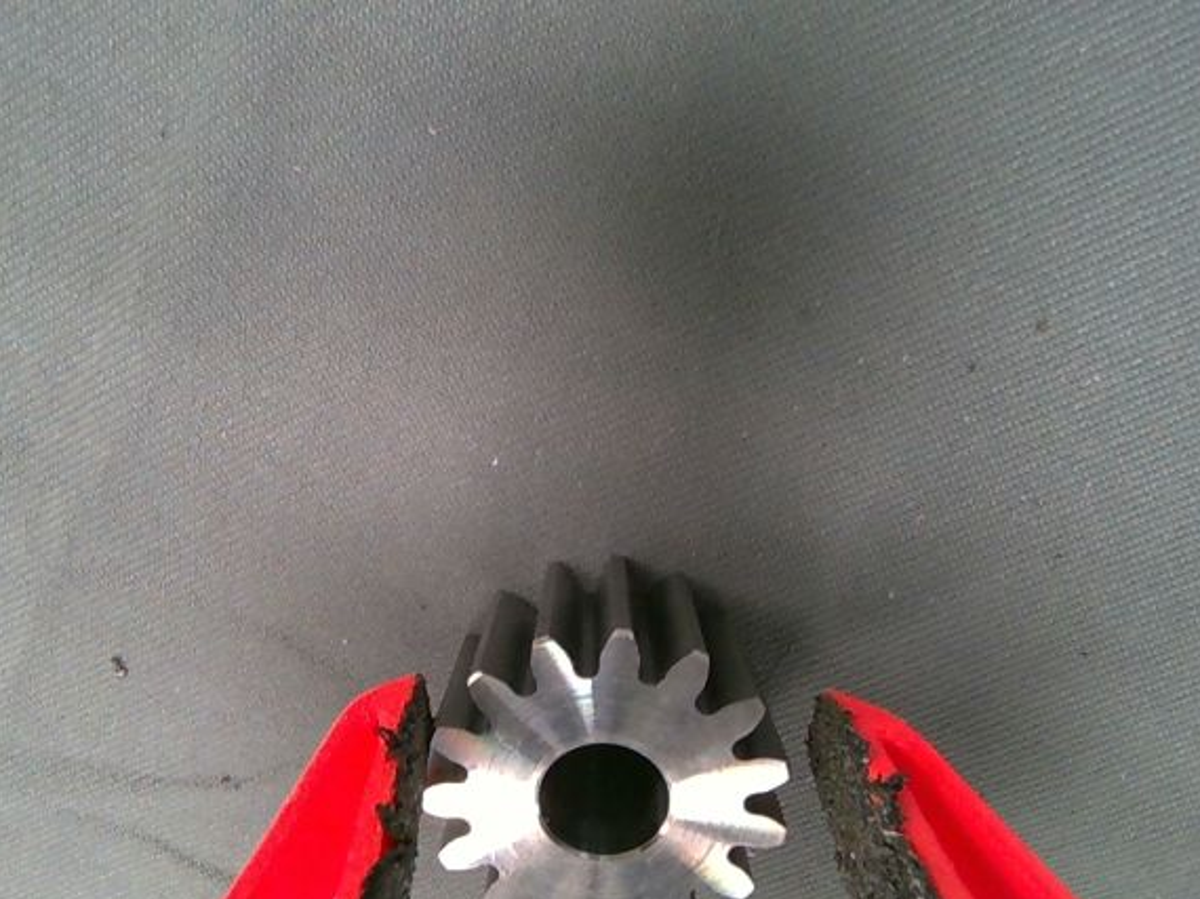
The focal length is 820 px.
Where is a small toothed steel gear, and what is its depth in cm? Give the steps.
Position in the image: (609, 767)
Edge pixels: (451, 819), (754, 685)
Apparent size = sqrt((754 - 451)^2 + (819 - 685)^2) = 331 px
True size ≈ 3.7 cm
Distance = focal length * true size / apparent size = 820 * 3.7 / 331 = 9.2 cm
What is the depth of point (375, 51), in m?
0.094
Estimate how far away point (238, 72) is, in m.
0.095
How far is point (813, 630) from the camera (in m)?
0.112
